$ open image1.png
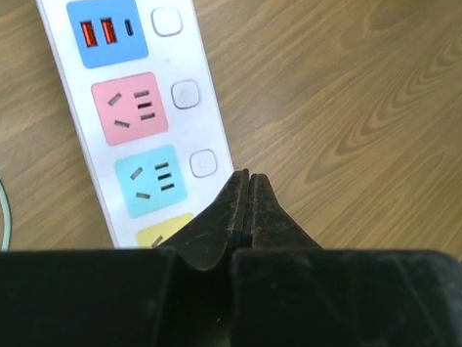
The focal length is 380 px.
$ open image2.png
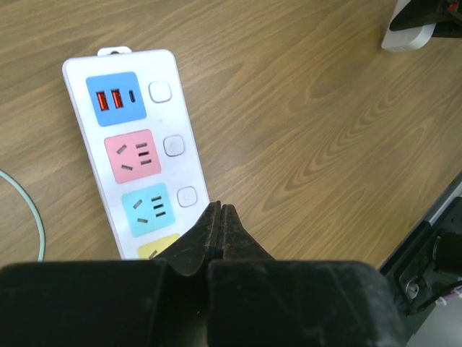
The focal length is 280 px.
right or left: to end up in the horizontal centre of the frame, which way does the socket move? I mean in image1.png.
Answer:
Right.
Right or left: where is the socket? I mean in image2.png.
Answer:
Left.
